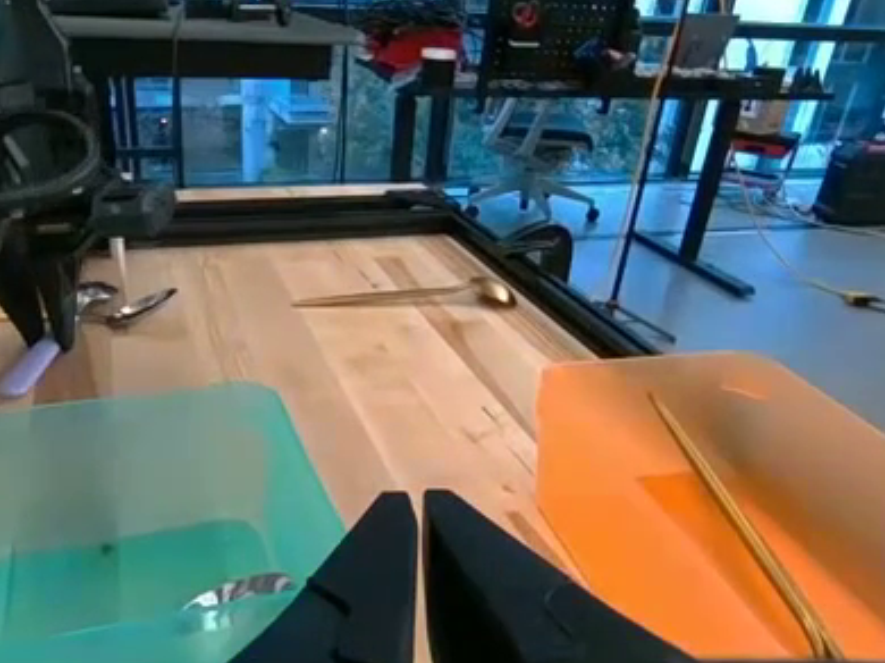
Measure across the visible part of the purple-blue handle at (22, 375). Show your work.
True size: about 4.6 cm
Edge pixels: (3, 395), (55, 344)
Size in pixels = sqrt((55 - 3)^2 + (395 - 344)^2) = 73 px
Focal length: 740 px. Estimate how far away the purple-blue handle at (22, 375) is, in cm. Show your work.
Depth = focal length * true size / size in pixels = 740 * 4.6 / 73 = 46.6 cm
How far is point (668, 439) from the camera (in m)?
0.366
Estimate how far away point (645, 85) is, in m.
2.373
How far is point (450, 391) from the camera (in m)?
0.458
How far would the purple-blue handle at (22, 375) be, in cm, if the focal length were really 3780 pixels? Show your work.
Depth = focal length * true size / size in pixels = 3780 * 4.6 / 73 = 238.2 cm
